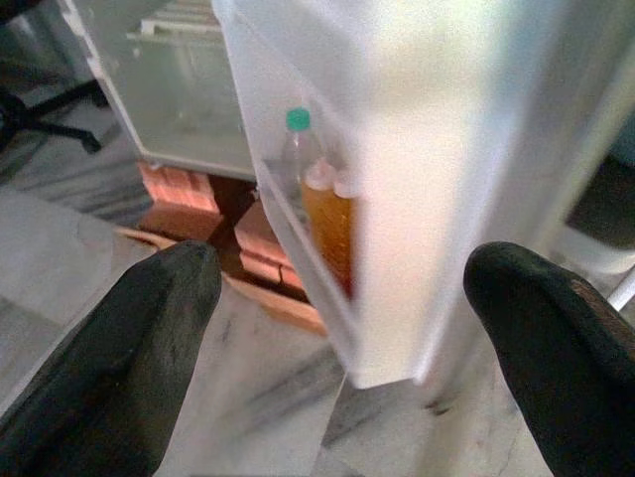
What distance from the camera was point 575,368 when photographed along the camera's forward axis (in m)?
0.065

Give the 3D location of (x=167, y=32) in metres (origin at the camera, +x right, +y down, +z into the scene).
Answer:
(-0.260, -0.351, 0.675)

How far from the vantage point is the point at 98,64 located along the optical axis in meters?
0.663

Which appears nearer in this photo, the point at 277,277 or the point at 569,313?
the point at 569,313

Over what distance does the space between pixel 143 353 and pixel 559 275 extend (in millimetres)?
73

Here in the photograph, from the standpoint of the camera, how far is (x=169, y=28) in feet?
2.161

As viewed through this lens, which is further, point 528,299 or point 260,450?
point 260,450

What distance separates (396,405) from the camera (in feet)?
2.288

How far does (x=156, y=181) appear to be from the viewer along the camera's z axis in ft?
2.963

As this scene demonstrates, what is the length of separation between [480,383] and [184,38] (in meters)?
0.781

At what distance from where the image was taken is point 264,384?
0.735 metres

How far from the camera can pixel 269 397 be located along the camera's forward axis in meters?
0.721

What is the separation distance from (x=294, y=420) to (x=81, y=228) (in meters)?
0.719

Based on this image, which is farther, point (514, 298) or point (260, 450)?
point (260, 450)

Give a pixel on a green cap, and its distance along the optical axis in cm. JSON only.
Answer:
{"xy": [298, 119], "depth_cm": 44.7}

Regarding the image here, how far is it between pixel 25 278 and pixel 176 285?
106.7 cm

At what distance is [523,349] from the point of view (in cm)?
8.0

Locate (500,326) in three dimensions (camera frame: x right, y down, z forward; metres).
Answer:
(0.040, 0.019, 0.089)
